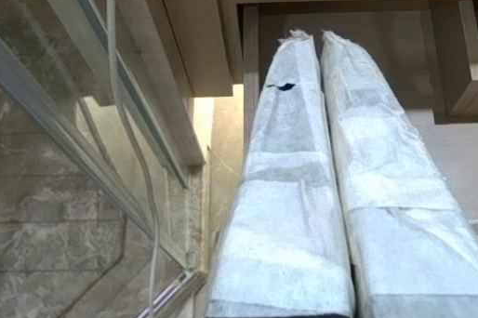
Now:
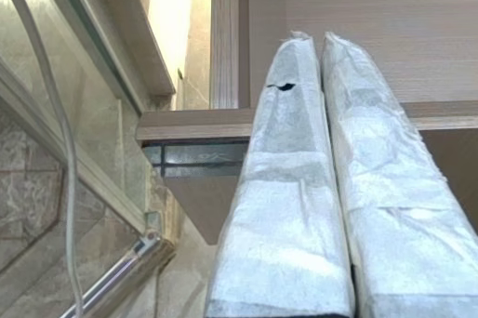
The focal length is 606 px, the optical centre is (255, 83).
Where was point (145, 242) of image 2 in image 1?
[187, 274]
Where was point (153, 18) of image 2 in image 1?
[195, 121]
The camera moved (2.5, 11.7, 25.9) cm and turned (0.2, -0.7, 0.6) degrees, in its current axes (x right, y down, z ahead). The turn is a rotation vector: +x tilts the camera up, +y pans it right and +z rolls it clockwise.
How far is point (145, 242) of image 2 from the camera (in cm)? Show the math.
In image 1: (187, 274)
Lens distortion: small
Without the rotation = (187, 274) rotated by (-0.2, 0.7, -0.6) degrees = (196, 277)
Parallax in x = 196 - 145 = 51 px
Pixels from centre = 196 - 255 = -59 px
Depth = (focal length * move right - pixels from centre * move ahead) / parallax = (606 * 2.5 - (-59) * 25.9) / 51 = (1515 - (-1528.1)) / 51 = 3043.1 / 51 = 59.7 cm
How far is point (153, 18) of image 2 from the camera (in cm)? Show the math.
In image 1: (195, 121)
Lens distortion: small
Without the rotation = (195, 121) rotated by (-0.2, 0.7, -0.6) degrees = (203, 124)
Parallax in y = 124 - 18 = 106 px
Pixels from centre = 124 - 83 = 41 px
Depth = (focal length * move down - pixels from centre * move ahead) / parallax = (606 * 11.7 - 41 * 25.9) / 106 = (7090.2 - 1061.9) / 106 = 6028.3 / 106 = 56.9 cm
